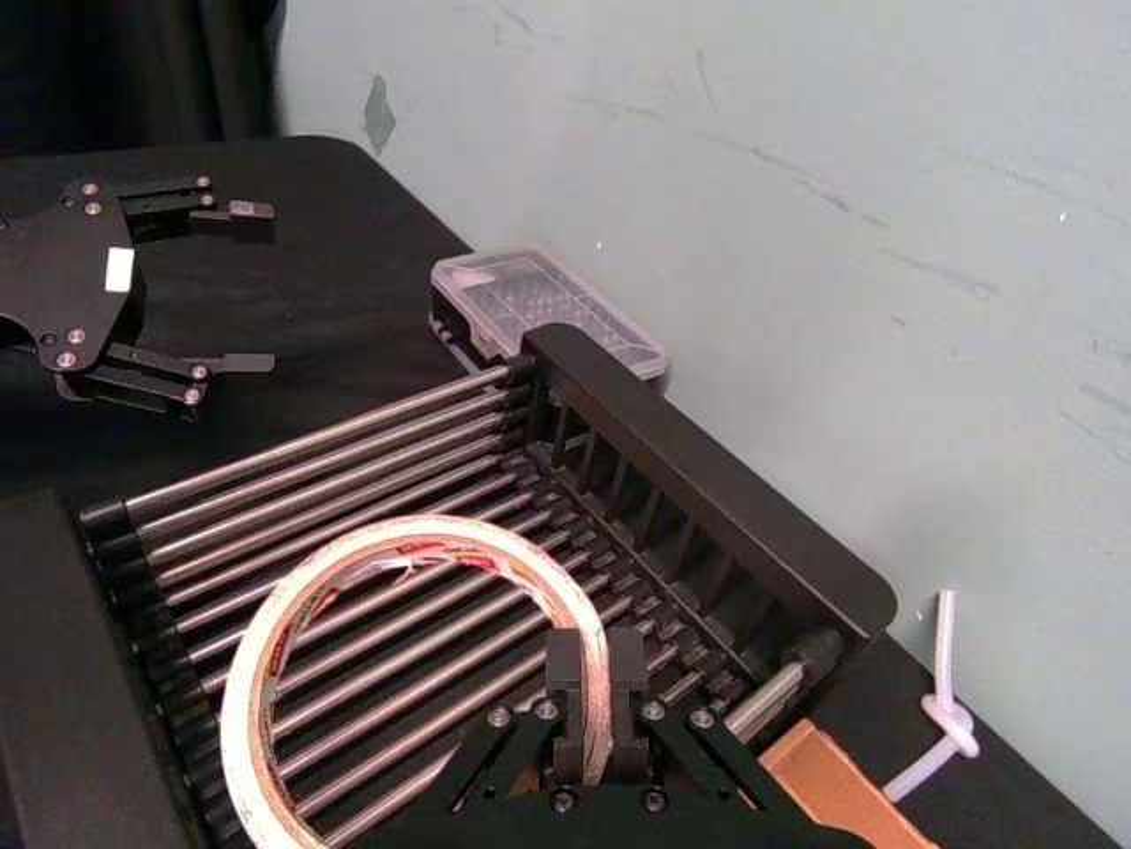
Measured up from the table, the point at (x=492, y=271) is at 5.0 cm.
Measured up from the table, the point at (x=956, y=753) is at 0.0 cm.
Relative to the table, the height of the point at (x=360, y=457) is 5.5 cm.
